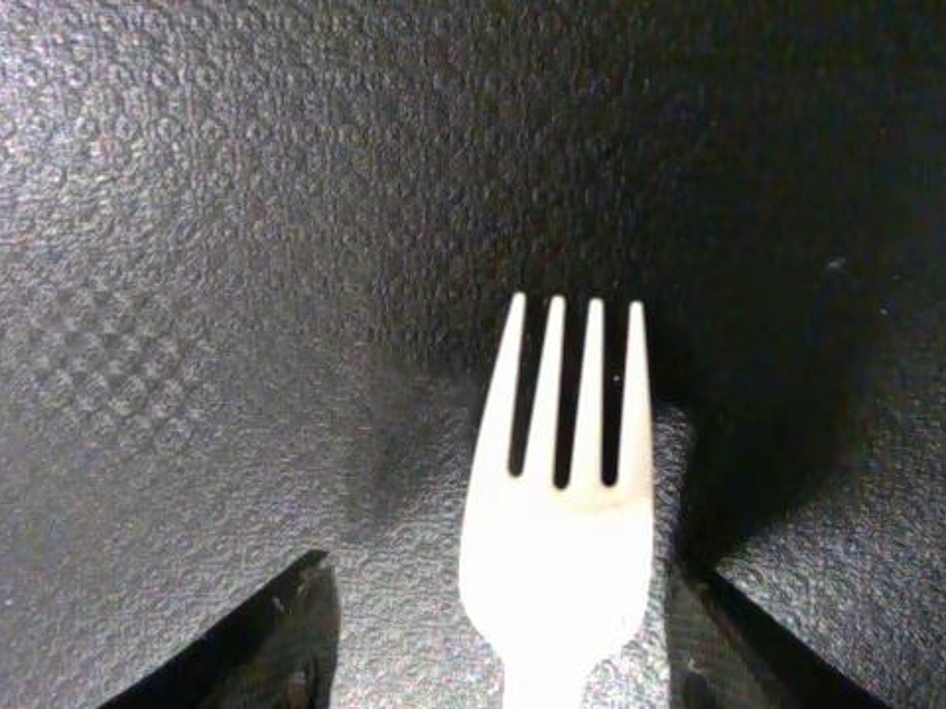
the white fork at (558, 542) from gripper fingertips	0.9 in.
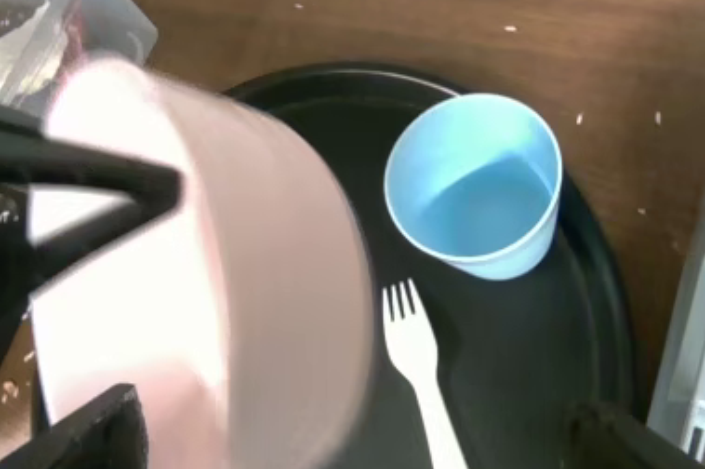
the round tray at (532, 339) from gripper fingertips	9.3 in.
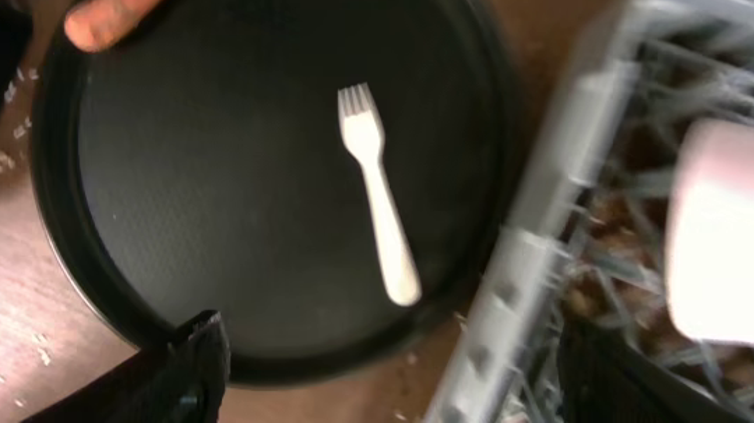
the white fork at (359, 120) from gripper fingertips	9.3 in.
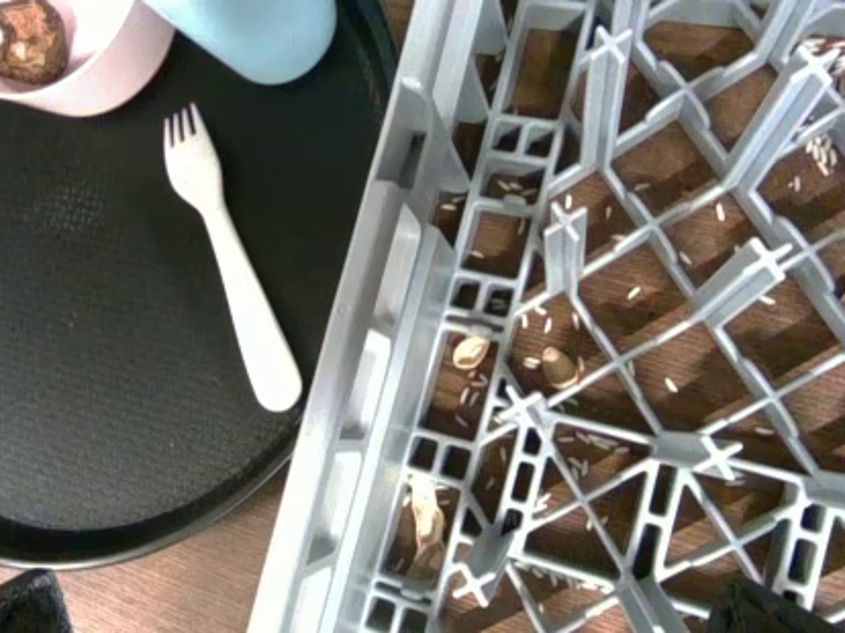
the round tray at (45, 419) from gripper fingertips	11.4 in.
